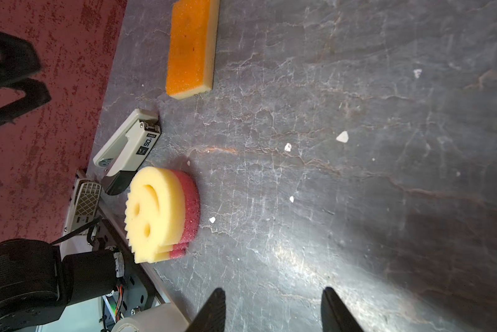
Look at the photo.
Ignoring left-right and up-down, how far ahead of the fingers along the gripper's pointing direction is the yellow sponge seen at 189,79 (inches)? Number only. 8.3
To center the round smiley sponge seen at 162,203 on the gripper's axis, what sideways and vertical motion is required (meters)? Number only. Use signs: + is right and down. -0.116, 0.031
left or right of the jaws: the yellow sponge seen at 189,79 left
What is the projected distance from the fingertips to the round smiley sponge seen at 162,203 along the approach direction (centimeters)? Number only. 12.9
